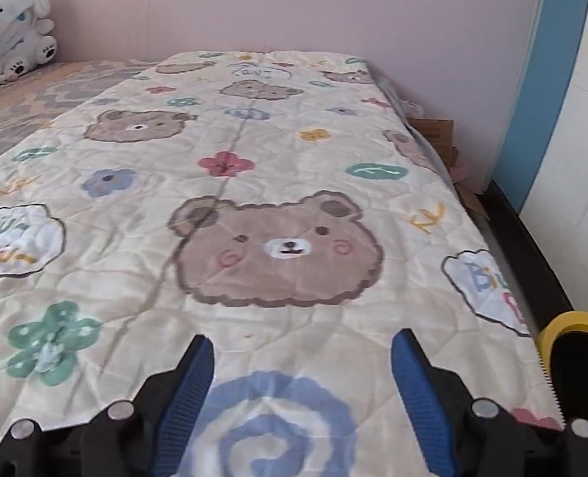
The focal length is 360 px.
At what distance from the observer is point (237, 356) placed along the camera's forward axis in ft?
0.84

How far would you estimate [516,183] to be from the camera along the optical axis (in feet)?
4.55

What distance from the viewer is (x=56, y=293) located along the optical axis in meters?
0.29

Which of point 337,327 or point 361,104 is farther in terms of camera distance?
point 361,104

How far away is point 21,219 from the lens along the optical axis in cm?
36.1

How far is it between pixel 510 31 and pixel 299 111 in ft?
4.11

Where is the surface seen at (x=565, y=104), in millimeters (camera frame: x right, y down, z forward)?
(1039, -530, 1011)

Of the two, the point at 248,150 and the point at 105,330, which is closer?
the point at 105,330

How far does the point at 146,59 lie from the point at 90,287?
1.67 m

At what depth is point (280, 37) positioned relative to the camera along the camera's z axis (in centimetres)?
143.7

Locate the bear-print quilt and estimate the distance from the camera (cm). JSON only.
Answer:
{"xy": [127, 274], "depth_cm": 31.6}

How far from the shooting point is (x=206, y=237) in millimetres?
373

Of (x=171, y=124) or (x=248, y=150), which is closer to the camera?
(x=248, y=150)

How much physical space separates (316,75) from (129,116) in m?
0.74

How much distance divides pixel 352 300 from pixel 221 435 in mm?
170

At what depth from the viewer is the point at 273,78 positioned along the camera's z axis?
1.10 meters

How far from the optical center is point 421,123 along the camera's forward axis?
4.389 ft

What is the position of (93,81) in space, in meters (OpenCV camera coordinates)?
(-0.775, -0.612, 1.124)

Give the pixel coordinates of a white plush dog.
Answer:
[6, 36]
